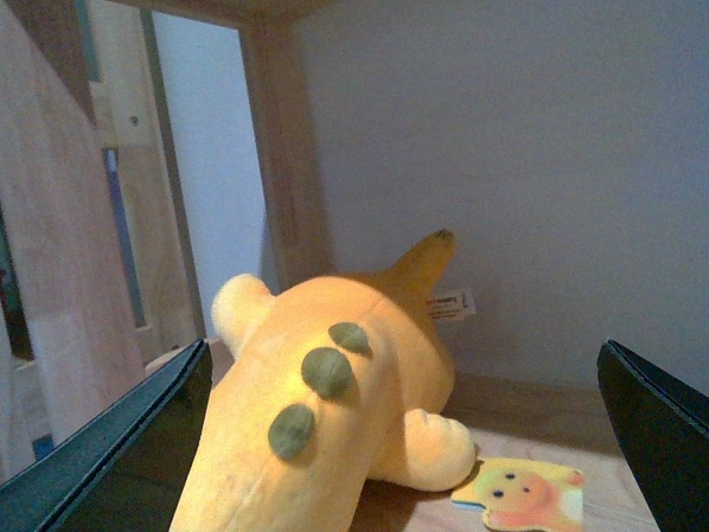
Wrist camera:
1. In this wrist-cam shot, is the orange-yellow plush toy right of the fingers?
No
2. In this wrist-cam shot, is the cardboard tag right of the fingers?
Yes
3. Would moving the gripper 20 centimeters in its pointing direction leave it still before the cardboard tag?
No
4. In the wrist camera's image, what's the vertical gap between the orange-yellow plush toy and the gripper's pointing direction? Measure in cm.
10.7 down
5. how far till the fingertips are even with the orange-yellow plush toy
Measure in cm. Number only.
8.5
